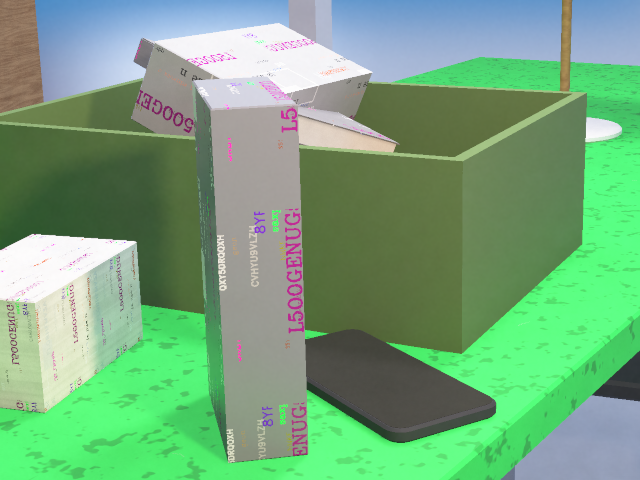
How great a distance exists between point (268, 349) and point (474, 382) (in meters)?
0.16

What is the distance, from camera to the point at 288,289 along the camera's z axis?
0.61 metres

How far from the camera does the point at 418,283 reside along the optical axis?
76.4 centimetres

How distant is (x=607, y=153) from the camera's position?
1304mm

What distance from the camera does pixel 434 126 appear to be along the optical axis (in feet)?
3.30

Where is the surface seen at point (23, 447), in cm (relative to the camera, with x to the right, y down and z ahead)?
(-15.4, 10.8, 65.1)

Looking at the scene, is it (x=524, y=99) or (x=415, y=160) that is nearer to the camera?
(x=415, y=160)

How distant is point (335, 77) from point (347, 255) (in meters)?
0.21

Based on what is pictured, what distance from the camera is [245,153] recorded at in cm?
58.5

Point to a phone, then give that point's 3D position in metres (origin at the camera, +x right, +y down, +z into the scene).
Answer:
(389, 387), at (0.039, 0.082, 0.694)

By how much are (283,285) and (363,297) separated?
185 mm

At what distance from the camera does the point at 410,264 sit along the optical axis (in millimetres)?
763

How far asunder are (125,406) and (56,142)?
244 millimetres

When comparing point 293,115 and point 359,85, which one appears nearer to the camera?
point 293,115

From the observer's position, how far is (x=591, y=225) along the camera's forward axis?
1.04 metres

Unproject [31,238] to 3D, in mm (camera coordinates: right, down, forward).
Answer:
(-184, -1, 796)

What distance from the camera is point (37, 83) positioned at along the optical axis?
6280mm

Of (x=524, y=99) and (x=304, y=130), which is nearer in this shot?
(x=304, y=130)
